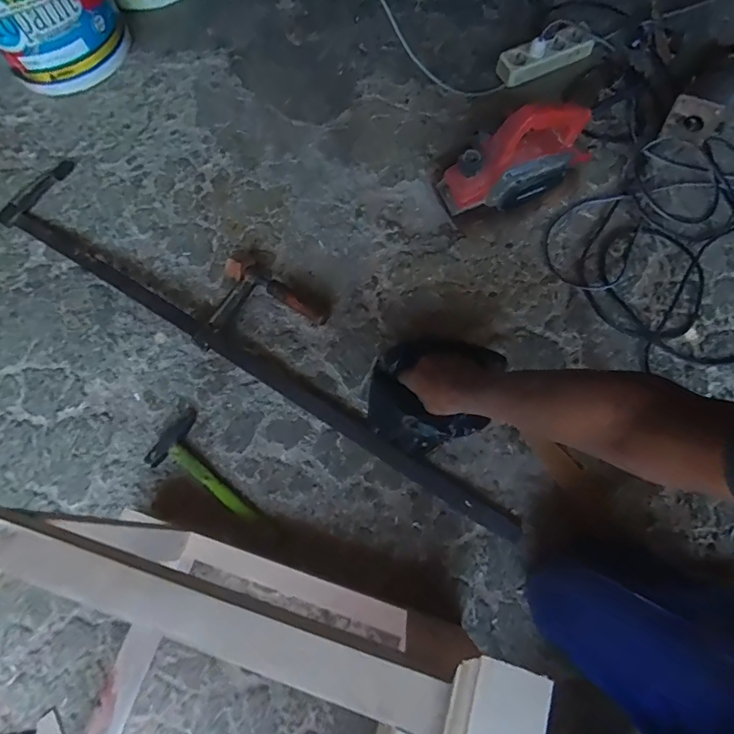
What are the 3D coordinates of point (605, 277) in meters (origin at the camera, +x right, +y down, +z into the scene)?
(0.405, -0.152, 0.820)

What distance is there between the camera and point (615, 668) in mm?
503

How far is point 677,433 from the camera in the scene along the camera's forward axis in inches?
13.60

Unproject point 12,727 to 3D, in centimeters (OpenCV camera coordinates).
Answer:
(-45.0, 45.8, 65.2)

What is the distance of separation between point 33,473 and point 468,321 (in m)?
0.72

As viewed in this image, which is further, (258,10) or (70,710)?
(258,10)

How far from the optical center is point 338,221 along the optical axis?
0.91 m

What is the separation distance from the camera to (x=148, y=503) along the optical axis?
0.75 meters

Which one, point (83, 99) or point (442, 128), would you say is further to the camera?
point (83, 99)

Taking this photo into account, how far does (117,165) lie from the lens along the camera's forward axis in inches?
38.70

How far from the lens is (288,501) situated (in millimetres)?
732

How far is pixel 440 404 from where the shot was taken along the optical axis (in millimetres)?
640

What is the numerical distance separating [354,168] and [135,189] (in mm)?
430

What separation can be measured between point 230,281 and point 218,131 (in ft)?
1.12

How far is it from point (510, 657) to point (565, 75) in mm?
936

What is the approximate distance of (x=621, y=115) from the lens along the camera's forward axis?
2.915 feet

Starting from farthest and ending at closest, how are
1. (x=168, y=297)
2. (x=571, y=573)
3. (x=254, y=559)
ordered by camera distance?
(x=168, y=297)
(x=254, y=559)
(x=571, y=573)

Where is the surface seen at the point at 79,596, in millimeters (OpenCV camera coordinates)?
(-184, 147, 325)

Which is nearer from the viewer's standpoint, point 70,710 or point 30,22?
point 70,710

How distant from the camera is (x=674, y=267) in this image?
827 millimetres

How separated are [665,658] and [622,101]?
34.89 inches

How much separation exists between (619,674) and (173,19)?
4.664 feet

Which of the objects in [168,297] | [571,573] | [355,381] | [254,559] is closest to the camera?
[571,573]
